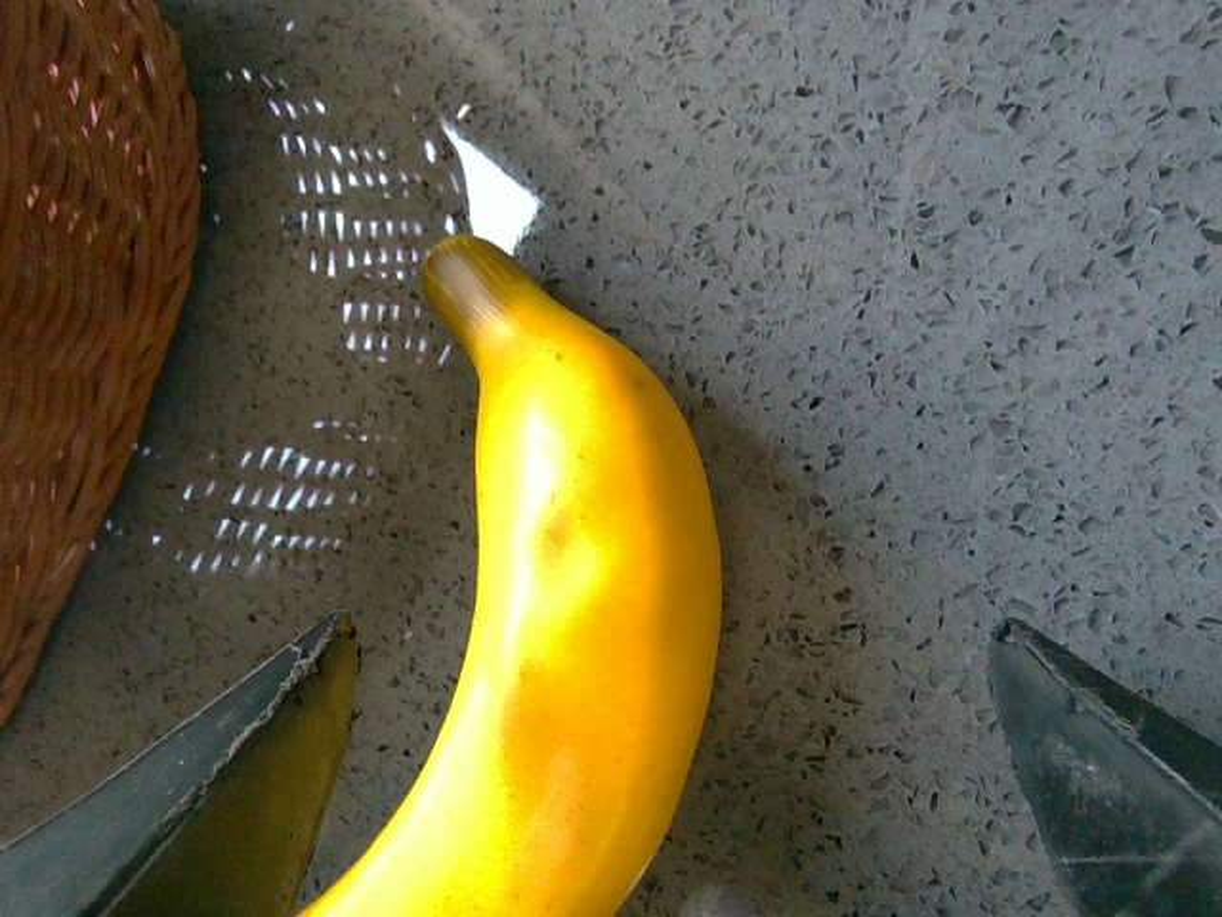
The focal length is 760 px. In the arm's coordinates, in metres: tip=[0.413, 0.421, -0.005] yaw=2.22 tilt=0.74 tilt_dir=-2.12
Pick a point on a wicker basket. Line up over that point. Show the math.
Wicker basket: at (100, 148)
Spot straight below the gripper: (686, 634)
Error right in the picture ~ -0.117 m
Error up in the picture ~ 0.092 m
Picture right, in the arm's axes = (cos(yaw), sin(yaw)) = (cos(2.22), sin(2.22)) = (-0.605, 0.797)
Picture up, in the arm's axes = (-sin(yaw), cos(yaw)) = (-0.797, -0.605)
Move = error right * picture right + error up * picture up = -0.117 * (-0.605, 0.797) + 0.092 * (-0.797, -0.605) = (-0.003, -0.149) m
Goal = tip + move = (0.413, 0.421) + (-0.003, -0.149) = (0.410, 0.272) m
Length of the move = sqrt((-0.003)**2 + (-0.149)**2) = 0.149 m
Lined up to begin with (within 0.02 m)? 0.149 >= 0.02, so no
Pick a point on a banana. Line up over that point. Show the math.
Banana: at (541, 803)
Spot straight below the gripper: (686, 634)
Error right in the picture ~ -0.019 m
Error up in the picture ~ -0.023 m
Picture right, in the arm's axes = (cos(yaw), sin(yaw)) = (cos(2.22), sin(2.22)) = (-0.605, 0.797)
Picture up, in the arm's axes = (-sin(yaw), cos(yaw)) = (-0.797, -0.605)
Move = error right * picture right + error up * picture up = -0.019 * (-0.605, 0.797) + (-0.023) * (-0.797, -0.605) = (0.030, -0.001) m
Goal = tip + move = (0.413, 0.421) + (0.030, -0.001) = (0.443, 0.420) m
Length of the move = sqrt(0.030**2 + (-0.001)**2) = 0.030 m
Lined up to begin with (within 0.02 m)? 0.030 >= 0.02, so no
